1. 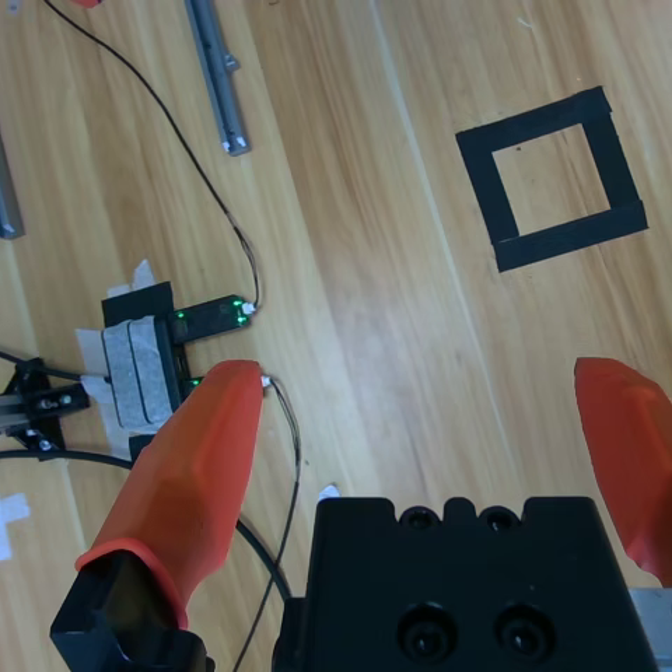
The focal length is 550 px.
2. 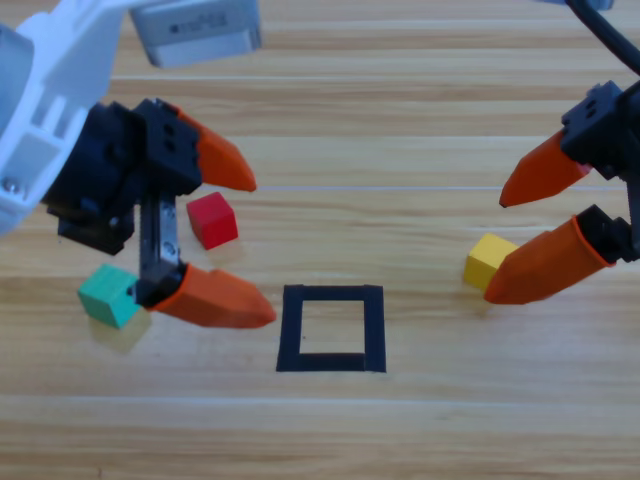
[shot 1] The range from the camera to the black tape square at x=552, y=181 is 37.1 centimetres.
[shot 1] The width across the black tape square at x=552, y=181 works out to 10.0 centimetres.
